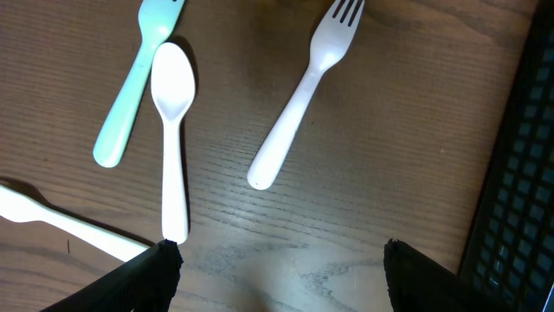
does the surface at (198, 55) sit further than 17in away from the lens No
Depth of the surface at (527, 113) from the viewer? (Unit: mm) 195mm
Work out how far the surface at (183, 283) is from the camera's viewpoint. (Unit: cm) 25.4cm
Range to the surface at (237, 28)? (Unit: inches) 8.0in
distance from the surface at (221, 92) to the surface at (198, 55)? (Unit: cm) 3.1cm
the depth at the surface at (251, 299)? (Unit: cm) 25.6cm
